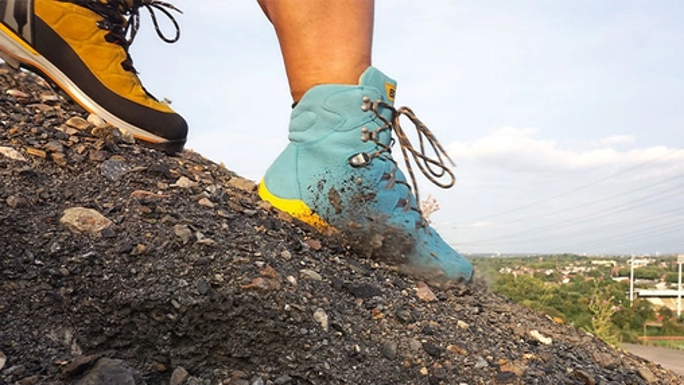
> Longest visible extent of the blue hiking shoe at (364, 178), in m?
~0.294 meters
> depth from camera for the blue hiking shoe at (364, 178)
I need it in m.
~0.975 meters
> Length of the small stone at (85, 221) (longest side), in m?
~0.048 meters
